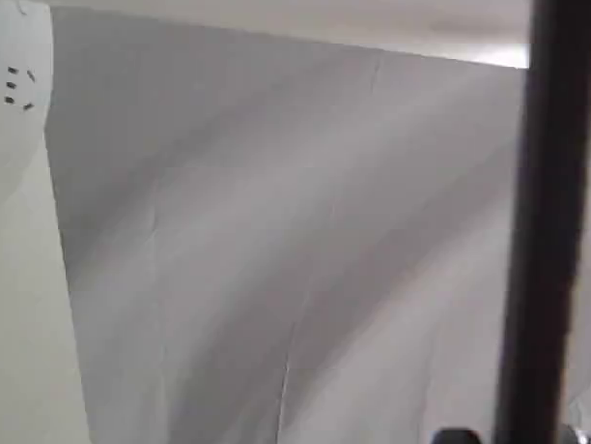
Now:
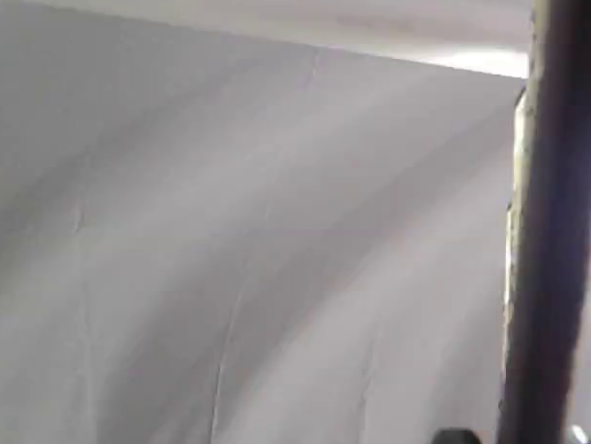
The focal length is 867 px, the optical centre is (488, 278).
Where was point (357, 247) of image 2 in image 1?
[419, 247]
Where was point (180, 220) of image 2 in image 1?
[248, 221]
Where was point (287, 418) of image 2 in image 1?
[350, 415]
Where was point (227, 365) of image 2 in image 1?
[292, 363]
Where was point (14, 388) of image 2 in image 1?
[90, 385]
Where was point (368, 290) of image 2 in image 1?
[429, 290]
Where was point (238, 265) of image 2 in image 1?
[303, 266]
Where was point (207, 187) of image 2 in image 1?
[274, 189]
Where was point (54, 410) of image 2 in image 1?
[128, 406]
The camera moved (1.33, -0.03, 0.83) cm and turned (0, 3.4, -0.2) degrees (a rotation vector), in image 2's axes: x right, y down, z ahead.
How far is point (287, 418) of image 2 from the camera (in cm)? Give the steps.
Same point in image 1: (350, 415)
Lens distortion: small
Without the rotation = (350, 415) rotated by (0, -3.4, 0.2) degrees = (296, 416)
Disparity in x = 296 − 287 = 9 px, too small to triangulate
Estimated depth ≈ 150.3 cm
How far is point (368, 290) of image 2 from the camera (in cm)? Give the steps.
Same point in image 1: (429, 290)
Lens distortion: small
Without the rotation = (429, 290) rotated by (0, -3.4, 0.2) degrees = (377, 290)
Disparity in x = 377 − 368 = 9 px, too small to triangulate
Estimated depth ≈ 140.1 cm
